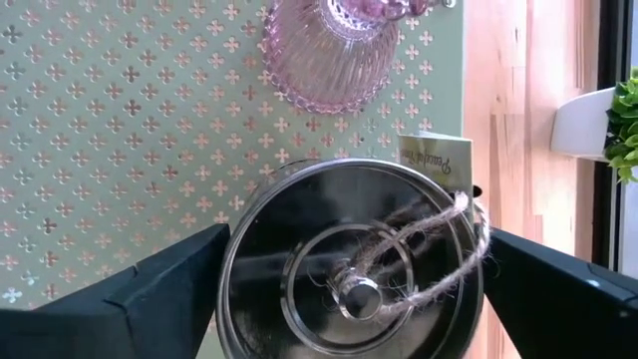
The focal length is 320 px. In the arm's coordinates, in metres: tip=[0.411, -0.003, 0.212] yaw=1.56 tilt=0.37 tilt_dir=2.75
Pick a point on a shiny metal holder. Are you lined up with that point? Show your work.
Shiny metal holder: pixel (336, 265)
Spot straight below the gripper: (356, 234)
Gap right in the picture ≈ -0.010 m
Gap up in the picture ≈ -0.005 m
Picture right, in the arm's axes = (cos(yaw), sin(yaw)) = (cos(1.56), sin(1.56)) = (0.011, 1.000)
Picture up, in the arm's axes = (-sin(yaw), cos(yaw)) = (-1.000, 0.011)
Move = gap right * picture right + gap up * picture up = -0.010 * (0.011, 1.000) + (-0.005) * (-1.000, 0.011) = (0.005, -0.010) m
Goal = tip + move = (0.411, -0.003) + (0.005, -0.010) = (0.416, -0.013) m
Distance to move = sqrt(0.005^2 + (-0.010)^2) = 0.011 m
Lined up (within 0.02 m)? 0.011 < 0.02, so yes
